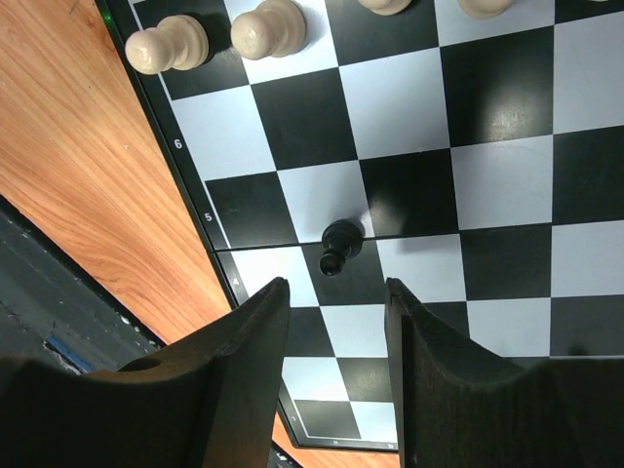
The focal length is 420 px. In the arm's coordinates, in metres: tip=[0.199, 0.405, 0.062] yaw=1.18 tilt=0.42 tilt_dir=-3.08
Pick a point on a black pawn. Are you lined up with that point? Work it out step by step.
Black pawn: at (343, 233)
Where the gripper would land: (346, 260)
Offset right in the image ≈ -0.001 m
Offset up in the image ≈ 0.013 m
Image right, in the arm's axes = (cos(yaw), sin(yaw)) = (cos(1.18), sin(1.18)) = (0.381, 0.925)
Image up, in the arm's axes = (-sin(yaw), cos(yaw)) = (-0.925, 0.381)
Move = offset right × image right + offset up × image up = -0.001 × (0.381, 0.925) + 0.013 × (-0.925, 0.381) = (-0.012, 0.004) m
Goal = tip + move = (0.199, 0.405) + (-0.012, 0.004) = (0.187, 0.409) m
Distance to move = √((-0.012)² + 0.004²) = 0.013 m
Lined up (within 0.02 m)? 0.013 < 0.02, so yes
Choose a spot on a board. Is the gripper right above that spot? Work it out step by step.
Board: at (533, 141)
Where the gripper would land: (346, 260)
Offset right in the image ≈ 0.061 m
Offset up in the image ≈ 0.050 m
Image right, in the arm's axes = (cos(yaw), sin(yaw)) = (cos(1.18), sin(1.18)) = (0.381, 0.925)
Image up, in the arm's axes = (-sin(yaw), cos(yaw)) = (-0.925, 0.381)
Move = offset right × image right + offset up × image up = 0.061 × (0.381, 0.925) + 0.050 × (-0.925, 0.381) = (-0.023, 0.075) m
Goal = tip + move = (0.199, 0.405) + (-0.023, 0.075) = (0.176, 0.480) m
Distance to move = √((-0.023)² + 0.075²) = 0.078 m
Lined up (within 0.02 m)? 0.078 ≥ 0.02, so no
